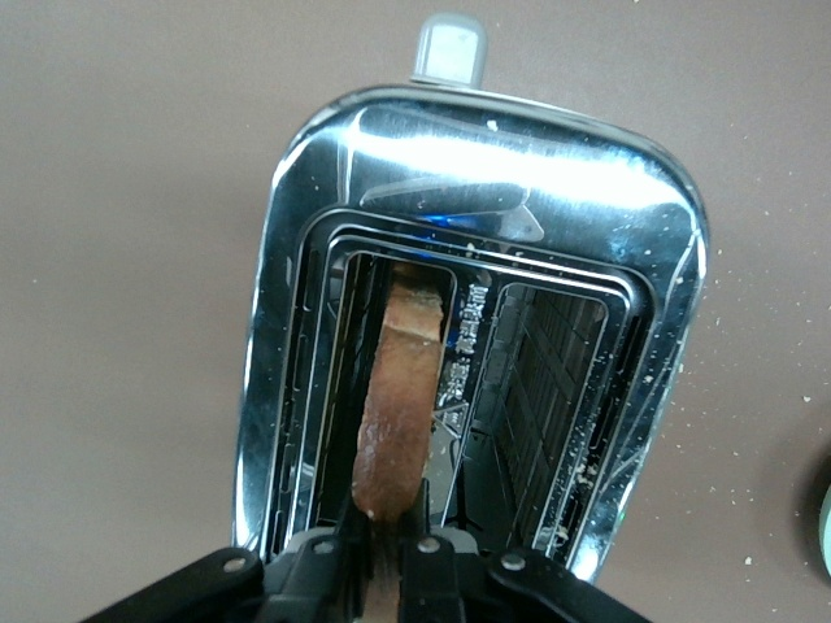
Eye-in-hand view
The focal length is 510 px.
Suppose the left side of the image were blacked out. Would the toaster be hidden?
no
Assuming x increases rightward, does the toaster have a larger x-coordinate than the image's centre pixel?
yes
